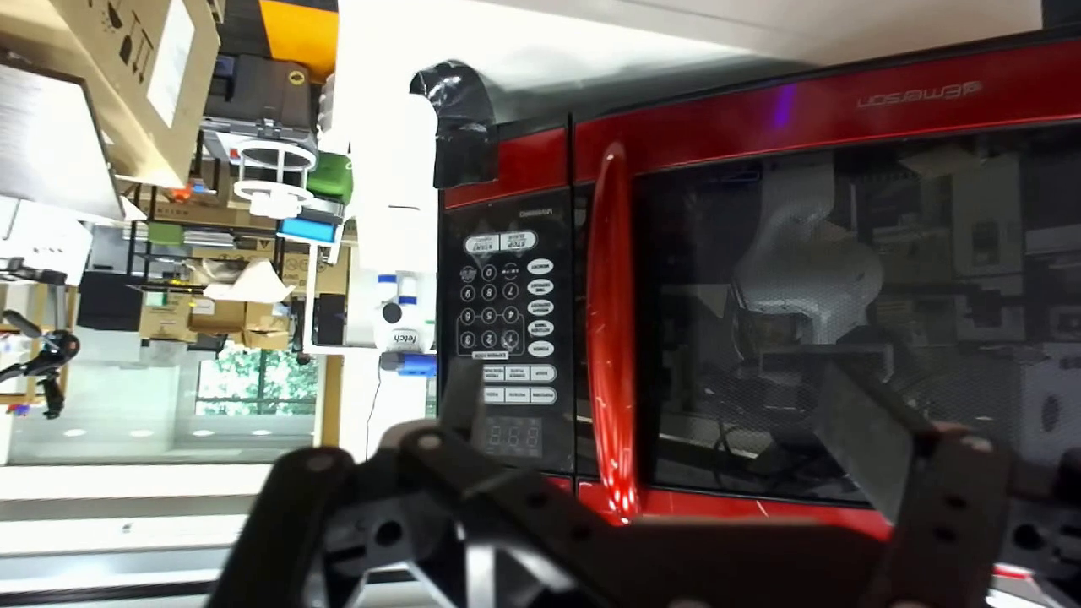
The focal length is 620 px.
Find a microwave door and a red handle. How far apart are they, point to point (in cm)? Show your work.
Microwave door: at (811, 295), depth ≈ 33.2 cm
Red handle: at (611, 338), depth ≈ 33.7 cm
Difference across the image ≈ 10.8 cm
Depth difference = 33.7 - 33.2 = 0.5 cm
Total distance = √(difference across the image² + depth difference²) = √(10.8² + 0.5²) = 10.8 cm
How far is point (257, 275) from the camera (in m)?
3.504
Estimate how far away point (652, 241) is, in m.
0.366
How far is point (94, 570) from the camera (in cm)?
420.2
